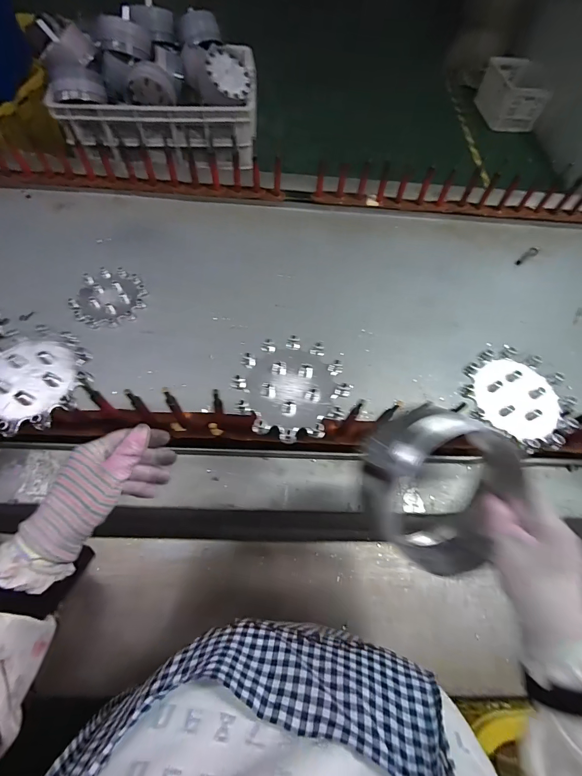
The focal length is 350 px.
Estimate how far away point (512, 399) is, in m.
0.470
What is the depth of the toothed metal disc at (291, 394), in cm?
46.2
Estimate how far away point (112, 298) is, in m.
0.722
